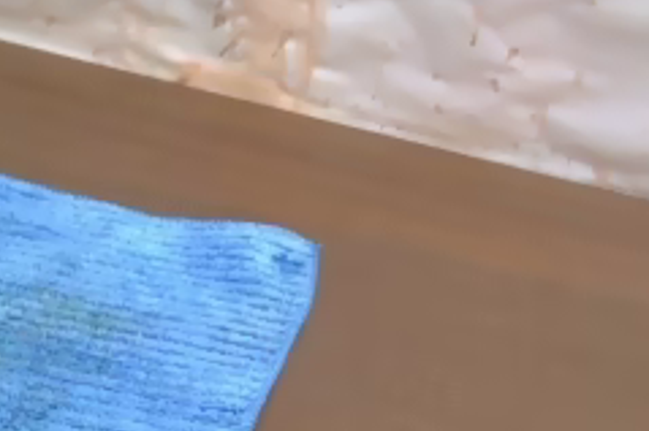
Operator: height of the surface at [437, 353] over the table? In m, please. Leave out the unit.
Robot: 0.000
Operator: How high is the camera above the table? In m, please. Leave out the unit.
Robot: 0.248
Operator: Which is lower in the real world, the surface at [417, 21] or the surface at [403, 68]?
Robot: surface at [403, 68]
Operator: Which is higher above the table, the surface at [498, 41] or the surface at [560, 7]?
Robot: surface at [560, 7]
